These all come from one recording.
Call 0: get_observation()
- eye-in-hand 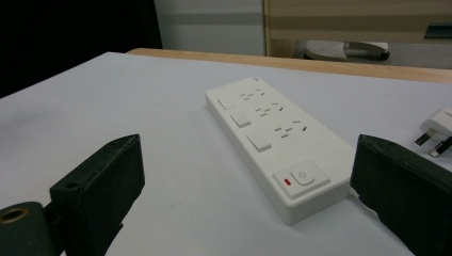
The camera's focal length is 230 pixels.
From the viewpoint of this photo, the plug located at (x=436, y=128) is 20.5 cm away.
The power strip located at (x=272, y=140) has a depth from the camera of 22.8 cm.
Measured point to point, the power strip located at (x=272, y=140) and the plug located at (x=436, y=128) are 14.5 cm apart.
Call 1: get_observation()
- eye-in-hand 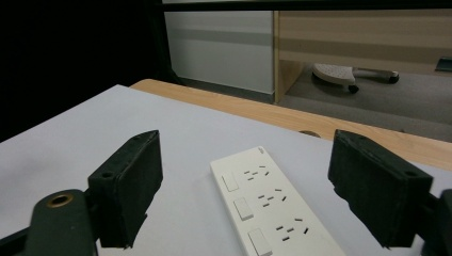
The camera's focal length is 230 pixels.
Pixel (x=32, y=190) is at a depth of 36.5 cm.
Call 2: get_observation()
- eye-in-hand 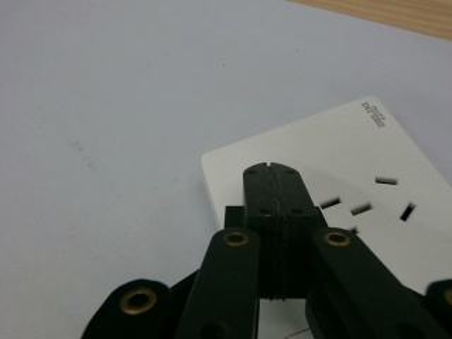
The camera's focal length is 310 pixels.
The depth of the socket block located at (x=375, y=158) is 11.6 cm.
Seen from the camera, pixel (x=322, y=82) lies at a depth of 17.6 cm.
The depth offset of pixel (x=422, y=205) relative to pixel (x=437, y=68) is -6.3 cm.
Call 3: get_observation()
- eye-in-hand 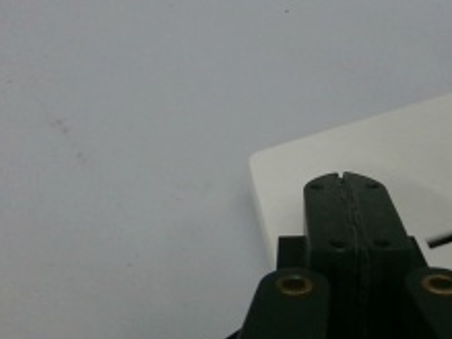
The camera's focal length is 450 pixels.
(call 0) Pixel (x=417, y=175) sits 6.7 cm from the camera.
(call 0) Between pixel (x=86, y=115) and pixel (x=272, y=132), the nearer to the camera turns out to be pixel (x=272, y=132).
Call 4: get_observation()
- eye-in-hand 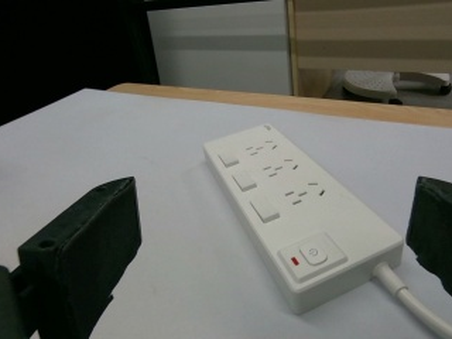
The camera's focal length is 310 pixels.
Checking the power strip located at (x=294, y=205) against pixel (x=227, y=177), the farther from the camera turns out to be pixel (x=227, y=177).
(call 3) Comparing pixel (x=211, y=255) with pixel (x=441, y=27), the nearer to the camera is pixel (x=211, y=255).
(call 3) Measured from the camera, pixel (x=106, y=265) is 15.1 cm away.
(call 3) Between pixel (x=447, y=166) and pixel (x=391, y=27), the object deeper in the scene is pixel (x=391, y=27).
